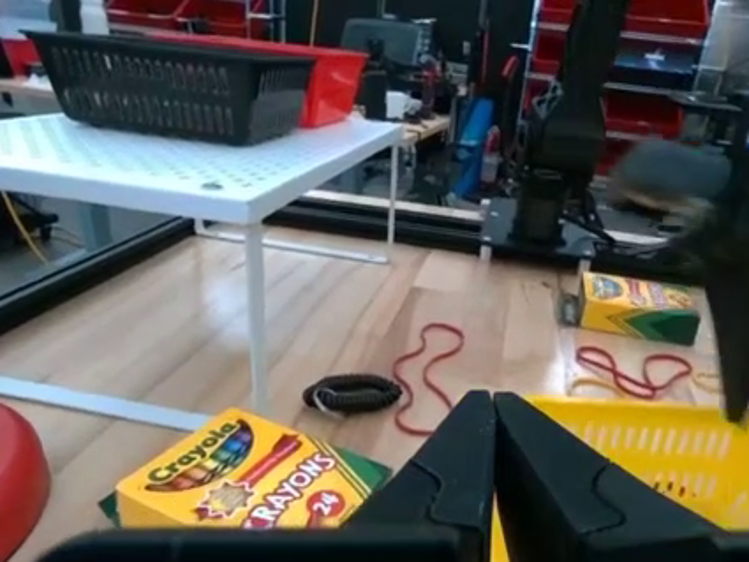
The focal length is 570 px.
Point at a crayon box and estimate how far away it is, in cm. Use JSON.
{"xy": [251, 476], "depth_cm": 25.2}
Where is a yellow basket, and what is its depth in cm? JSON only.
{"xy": [737, 473], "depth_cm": 28.7}
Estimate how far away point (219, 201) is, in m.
0.254
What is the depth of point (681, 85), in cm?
355.2
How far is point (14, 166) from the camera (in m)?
0.266
